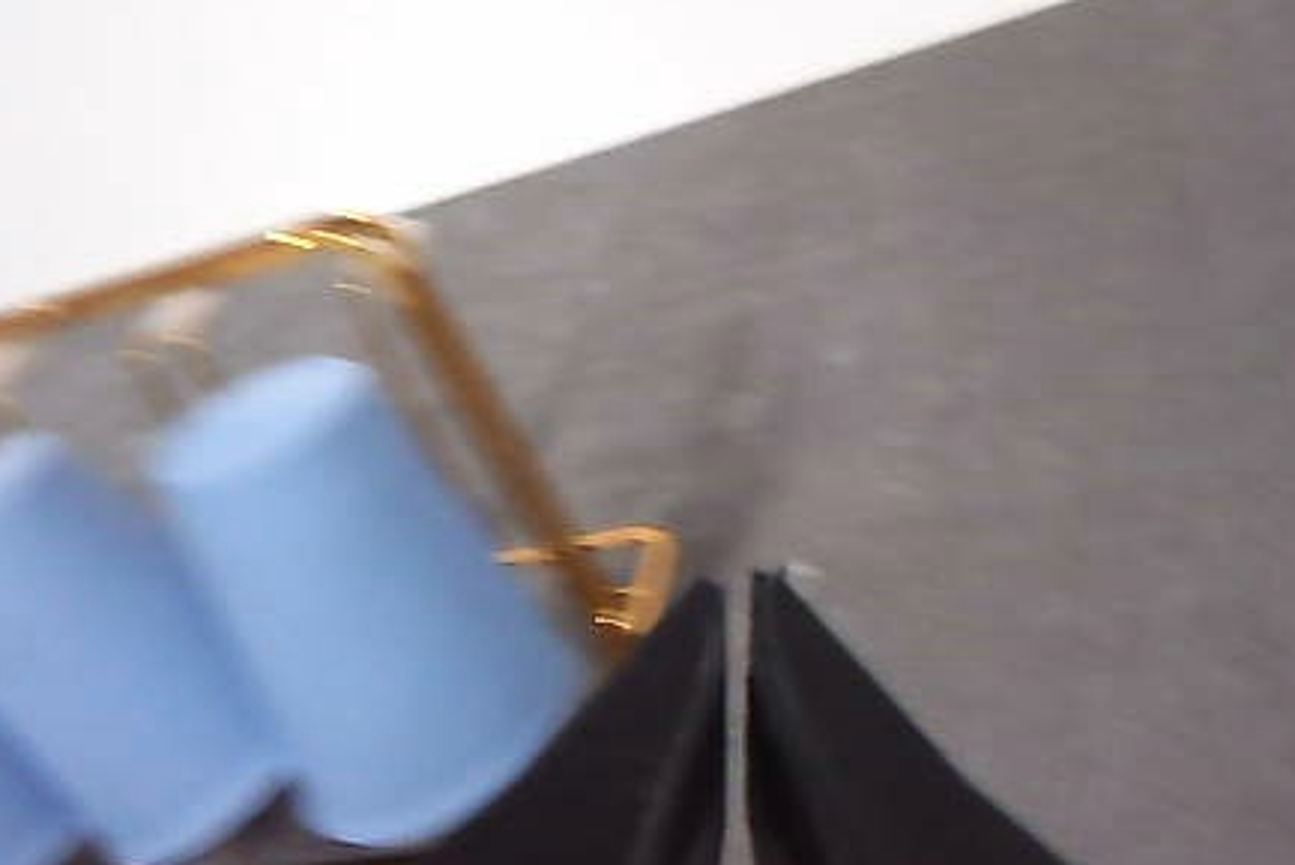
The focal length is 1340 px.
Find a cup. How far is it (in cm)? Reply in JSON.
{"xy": [417, 677], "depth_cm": 34.0}
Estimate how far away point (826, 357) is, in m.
0.533
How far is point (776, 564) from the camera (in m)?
0.445
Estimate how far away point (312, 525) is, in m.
0.326
